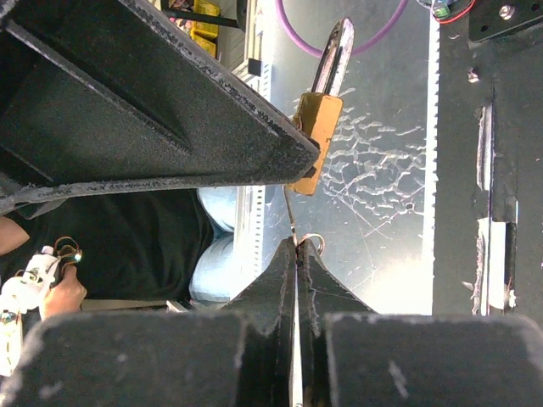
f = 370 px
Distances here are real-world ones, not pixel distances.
Straight-line distance, the spot at (161, 125) to the spot at (343, 45): 0.058 meters.
The spot at (6, 171) lies at roughly 0.103 meters from the camera.
The spot at (343, 45) sits 0.110 meters from the camera.
The distance from the camera to the spot at (161, 125) comes out to 0.104 meters.
Relative to the camera, the spot at (212, 122) sits at a depth of 0.103 meters.
